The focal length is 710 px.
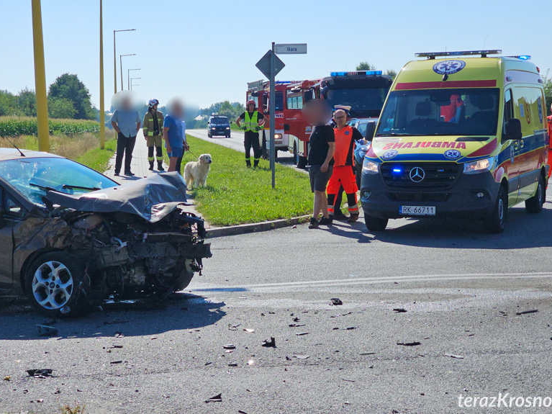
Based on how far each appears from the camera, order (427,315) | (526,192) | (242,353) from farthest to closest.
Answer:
1. (526,192)
2. (427,315)
3. (242,353)

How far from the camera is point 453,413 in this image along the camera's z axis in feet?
12.7

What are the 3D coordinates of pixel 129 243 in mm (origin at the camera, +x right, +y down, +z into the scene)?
(-1255, 308, 6059)

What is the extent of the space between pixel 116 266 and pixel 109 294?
0.45 m

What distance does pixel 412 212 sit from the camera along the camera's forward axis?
10.3 meters

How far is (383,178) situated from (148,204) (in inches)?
194

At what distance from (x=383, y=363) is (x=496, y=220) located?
630 cm

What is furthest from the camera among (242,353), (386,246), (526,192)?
(526,192)

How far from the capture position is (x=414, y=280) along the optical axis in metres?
7.44

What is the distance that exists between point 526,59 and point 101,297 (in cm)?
973

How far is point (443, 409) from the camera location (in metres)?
3.92

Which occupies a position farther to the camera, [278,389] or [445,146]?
[445,146]

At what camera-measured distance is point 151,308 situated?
20.9ft

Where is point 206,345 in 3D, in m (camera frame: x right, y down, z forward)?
(-0.51, 1.01, 5.20)

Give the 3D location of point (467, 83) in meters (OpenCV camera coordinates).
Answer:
(2.99, -1.93, 11.14)

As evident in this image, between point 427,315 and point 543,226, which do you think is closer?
point 427,315

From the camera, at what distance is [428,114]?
1119 centimetres

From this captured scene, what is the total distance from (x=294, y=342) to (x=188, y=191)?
11.5 meters

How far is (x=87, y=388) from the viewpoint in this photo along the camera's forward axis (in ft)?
14.0

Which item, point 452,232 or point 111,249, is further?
point 452,232

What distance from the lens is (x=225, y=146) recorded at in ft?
144

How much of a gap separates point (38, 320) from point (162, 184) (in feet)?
5.51

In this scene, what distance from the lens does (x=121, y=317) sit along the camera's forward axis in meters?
6.11
